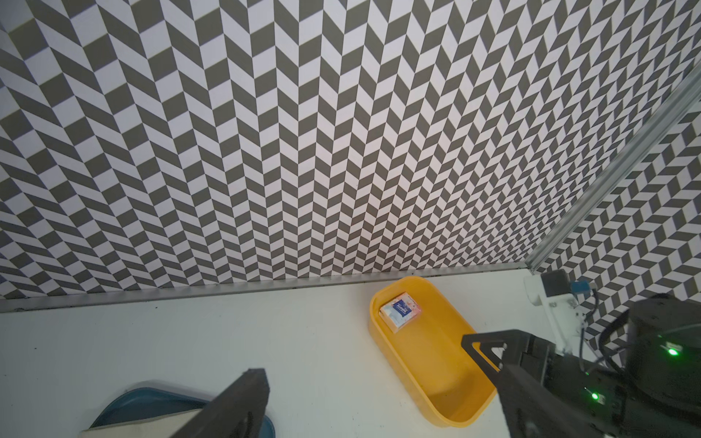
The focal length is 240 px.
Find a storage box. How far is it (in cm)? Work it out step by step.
Position in the image: (436, 363)
Opposite edges: (397, 375), (471, 327)
Apparent span = √((471 - 397)² + (375 - 327)²) = 88 px
True span ≈ 16.9 cm
Distance from the camera = focal length × true span / apparent span = 240 × 16.9 / 88 = 46.1 cm
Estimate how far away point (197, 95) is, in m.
0.272
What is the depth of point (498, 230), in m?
0.623
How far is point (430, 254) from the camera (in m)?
0.607
